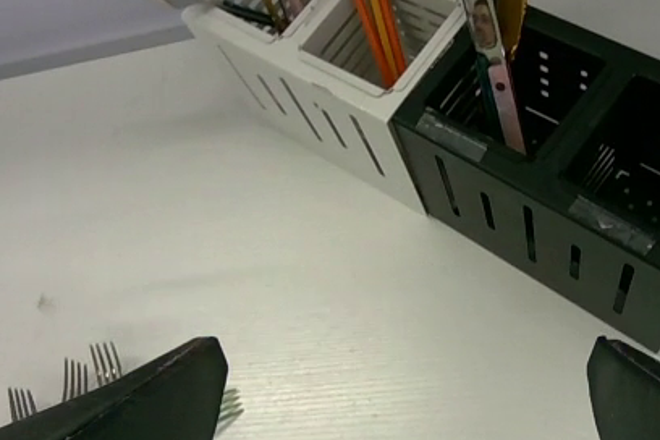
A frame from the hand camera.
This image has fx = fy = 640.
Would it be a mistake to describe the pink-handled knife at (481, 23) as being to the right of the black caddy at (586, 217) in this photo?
Yes

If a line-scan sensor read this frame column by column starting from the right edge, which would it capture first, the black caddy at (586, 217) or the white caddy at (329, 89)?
The black caddy

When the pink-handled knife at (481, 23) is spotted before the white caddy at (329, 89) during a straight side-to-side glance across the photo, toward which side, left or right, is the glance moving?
Left

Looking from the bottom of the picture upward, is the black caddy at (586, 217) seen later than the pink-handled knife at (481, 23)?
No

